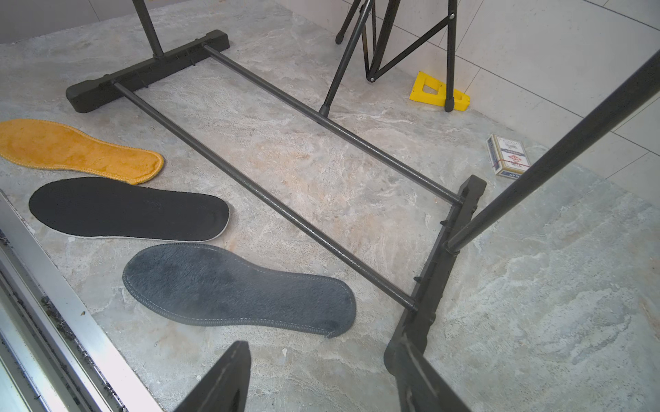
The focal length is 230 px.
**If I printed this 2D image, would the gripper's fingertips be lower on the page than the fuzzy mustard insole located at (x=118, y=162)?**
yes

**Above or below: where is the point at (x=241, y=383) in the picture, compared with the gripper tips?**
below

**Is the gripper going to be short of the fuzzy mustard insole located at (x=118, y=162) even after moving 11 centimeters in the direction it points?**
yes

